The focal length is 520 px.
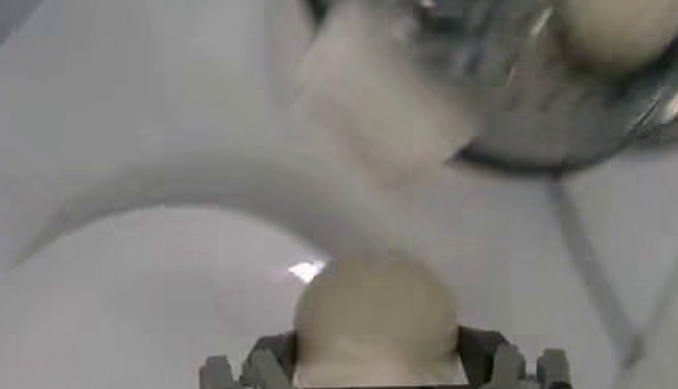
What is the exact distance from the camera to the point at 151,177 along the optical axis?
1.336 feet

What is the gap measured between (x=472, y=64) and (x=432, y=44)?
0.028 m

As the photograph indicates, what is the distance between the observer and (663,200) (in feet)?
1.714

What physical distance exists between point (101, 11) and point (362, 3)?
0.257 m

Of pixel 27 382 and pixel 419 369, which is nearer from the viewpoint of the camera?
pixel 419 369

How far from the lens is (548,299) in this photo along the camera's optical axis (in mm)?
478

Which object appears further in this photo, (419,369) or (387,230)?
(387,230)

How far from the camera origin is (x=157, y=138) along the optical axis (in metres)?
0.412

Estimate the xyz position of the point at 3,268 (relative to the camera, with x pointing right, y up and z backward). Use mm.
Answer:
(-239, -54, -376)

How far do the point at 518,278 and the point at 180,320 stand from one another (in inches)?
11.89

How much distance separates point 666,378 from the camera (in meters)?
0.497

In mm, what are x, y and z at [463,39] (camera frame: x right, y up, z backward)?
(76, 94, -315)

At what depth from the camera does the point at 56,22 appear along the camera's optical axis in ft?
1.329

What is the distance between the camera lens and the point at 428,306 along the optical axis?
0.747ft

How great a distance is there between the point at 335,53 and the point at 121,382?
29.3 cm

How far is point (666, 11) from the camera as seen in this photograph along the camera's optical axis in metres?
0.283

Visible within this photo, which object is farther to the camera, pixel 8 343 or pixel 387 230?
pixel 387 230

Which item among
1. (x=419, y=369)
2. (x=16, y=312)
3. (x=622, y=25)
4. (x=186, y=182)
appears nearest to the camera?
(x=419, y=369)

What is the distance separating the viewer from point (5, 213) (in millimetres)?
381

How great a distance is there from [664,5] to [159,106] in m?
0.350

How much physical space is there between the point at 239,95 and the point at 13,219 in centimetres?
18.9

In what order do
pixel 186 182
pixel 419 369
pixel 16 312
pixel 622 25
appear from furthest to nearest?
1. pixel 186 182
2. pixel 16 312
3. pixel 622 25
4. pixel 419 369

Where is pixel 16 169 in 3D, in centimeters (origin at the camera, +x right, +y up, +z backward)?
(-23.3, 1.7, -38.6)
